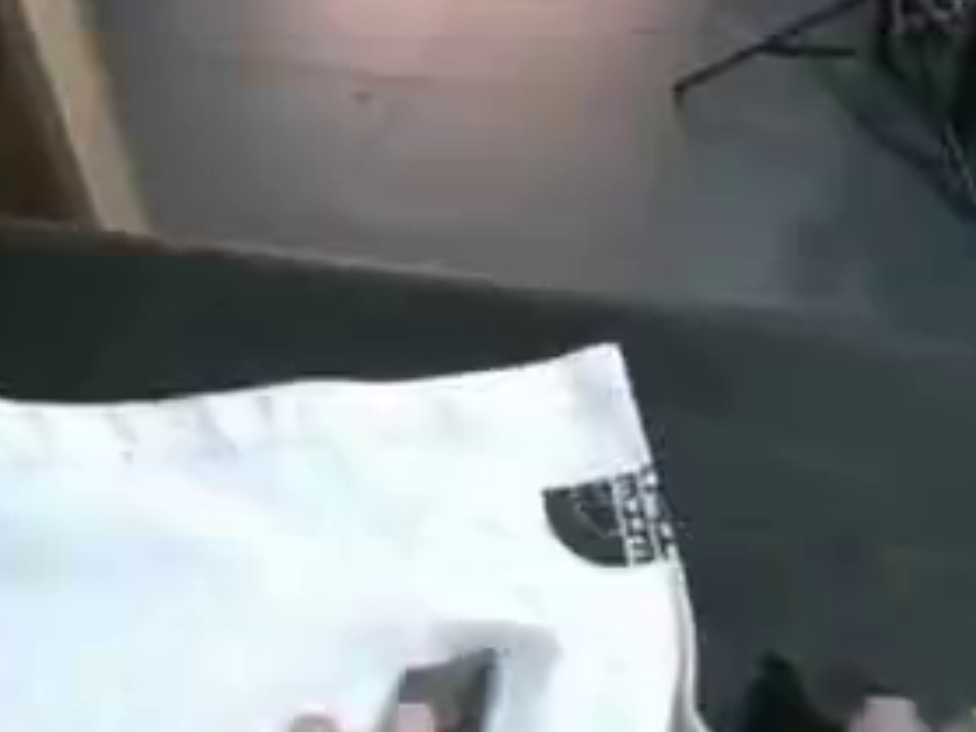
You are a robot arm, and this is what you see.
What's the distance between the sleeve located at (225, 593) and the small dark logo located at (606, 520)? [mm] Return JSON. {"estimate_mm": 77}
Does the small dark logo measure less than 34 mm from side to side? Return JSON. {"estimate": true}
